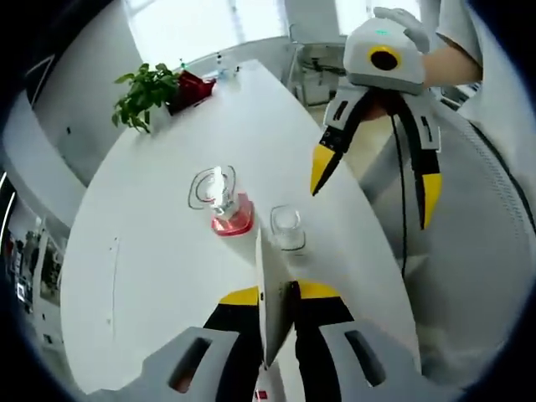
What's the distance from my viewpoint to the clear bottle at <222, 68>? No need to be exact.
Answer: The clear bottle at <222, 68> sits about 972 mm away.
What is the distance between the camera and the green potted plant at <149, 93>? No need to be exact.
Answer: That's 507 mm.
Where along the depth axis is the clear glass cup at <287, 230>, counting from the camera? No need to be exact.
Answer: The clear glass cup at <287, 230> sits about 148 mm away.
